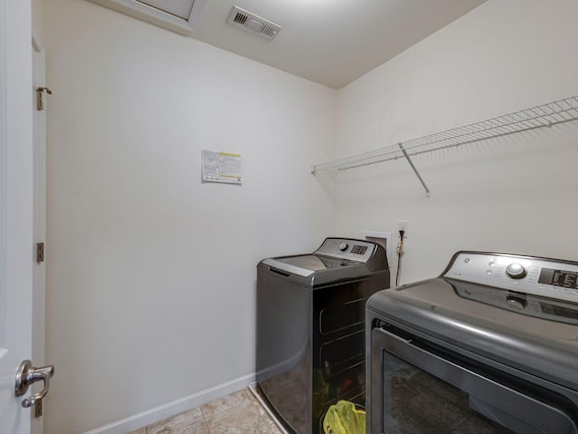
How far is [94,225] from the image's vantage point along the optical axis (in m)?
1.49

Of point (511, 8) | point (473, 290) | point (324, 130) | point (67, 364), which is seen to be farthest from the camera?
point (324, 130)

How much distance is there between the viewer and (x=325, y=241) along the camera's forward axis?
213 cm

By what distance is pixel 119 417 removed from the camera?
1.54 metres

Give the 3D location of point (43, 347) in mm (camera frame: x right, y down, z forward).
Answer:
(-1220, 649, 1351)

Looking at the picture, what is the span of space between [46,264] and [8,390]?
3.46 ft

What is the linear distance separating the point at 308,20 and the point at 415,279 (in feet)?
5.65

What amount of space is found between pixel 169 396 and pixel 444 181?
216 cm

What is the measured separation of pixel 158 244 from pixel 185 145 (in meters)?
0.65

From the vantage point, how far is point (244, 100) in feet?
6.22

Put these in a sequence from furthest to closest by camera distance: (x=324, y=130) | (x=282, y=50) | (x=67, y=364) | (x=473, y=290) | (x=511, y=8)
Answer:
(x=324, y=130) → (x=282, y=50) → (x=67, y=364) → (x=511, y=8) → (x=473, y=290)

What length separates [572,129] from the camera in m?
1.04

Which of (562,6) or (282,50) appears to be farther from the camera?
(282,50)

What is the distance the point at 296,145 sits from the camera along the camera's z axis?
2.12 m

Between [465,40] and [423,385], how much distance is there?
174 cm

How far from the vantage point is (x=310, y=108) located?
2.20 metres

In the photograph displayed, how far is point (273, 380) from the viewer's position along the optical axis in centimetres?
165

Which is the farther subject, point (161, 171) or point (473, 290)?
point (161, 171)

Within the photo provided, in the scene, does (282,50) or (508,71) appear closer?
(508,71)

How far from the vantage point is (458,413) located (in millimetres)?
717

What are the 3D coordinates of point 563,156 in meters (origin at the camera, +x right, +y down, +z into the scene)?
(1.21, -0.27, 1.06)

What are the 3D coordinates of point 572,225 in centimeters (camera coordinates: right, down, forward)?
(122, 3, 103)

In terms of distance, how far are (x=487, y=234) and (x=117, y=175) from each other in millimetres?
2068
